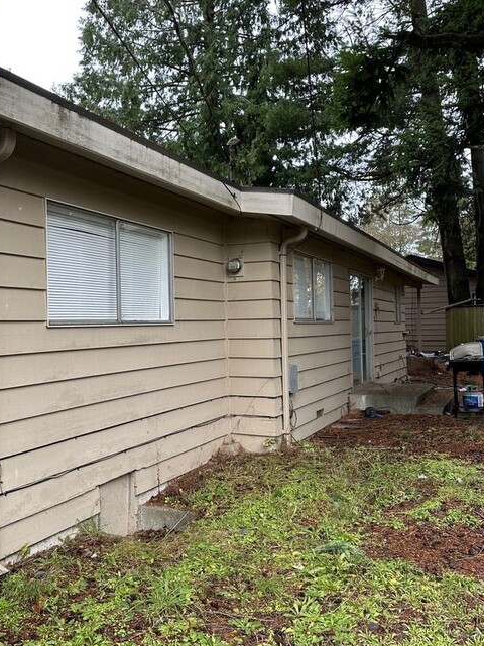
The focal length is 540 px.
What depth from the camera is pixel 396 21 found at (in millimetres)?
12801

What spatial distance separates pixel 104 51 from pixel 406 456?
13629 mm

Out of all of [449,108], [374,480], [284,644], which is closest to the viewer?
[284,644]

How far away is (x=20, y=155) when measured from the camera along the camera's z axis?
10.4ft

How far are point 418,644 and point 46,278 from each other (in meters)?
2.78

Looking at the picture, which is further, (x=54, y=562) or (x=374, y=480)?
(x=374, y=480)

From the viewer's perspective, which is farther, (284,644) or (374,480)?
(374,480)

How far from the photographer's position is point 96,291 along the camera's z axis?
386 centimetres

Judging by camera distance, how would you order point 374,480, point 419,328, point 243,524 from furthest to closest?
point 419,328 > point 374,480 > point 243,524

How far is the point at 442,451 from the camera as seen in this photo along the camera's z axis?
5.64m

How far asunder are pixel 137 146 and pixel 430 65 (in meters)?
6.03

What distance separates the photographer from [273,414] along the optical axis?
224 inches

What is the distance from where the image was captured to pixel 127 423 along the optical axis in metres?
4.18

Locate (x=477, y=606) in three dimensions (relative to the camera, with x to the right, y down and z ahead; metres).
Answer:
(1.15, 1.39, 2.75)

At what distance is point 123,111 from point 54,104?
39.4 ft

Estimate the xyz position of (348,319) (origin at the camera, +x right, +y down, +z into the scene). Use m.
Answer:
(1.69, -0.05, 8.69)

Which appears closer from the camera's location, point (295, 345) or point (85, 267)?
point (85, 267)

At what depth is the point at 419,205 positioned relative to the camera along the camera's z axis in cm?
1547

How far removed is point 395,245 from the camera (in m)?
35.5

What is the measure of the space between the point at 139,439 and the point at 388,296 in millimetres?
8208

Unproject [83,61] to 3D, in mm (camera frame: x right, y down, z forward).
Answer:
(-4488, -7381, 14841)

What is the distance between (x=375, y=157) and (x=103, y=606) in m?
12.6

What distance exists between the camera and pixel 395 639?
2.44 metres
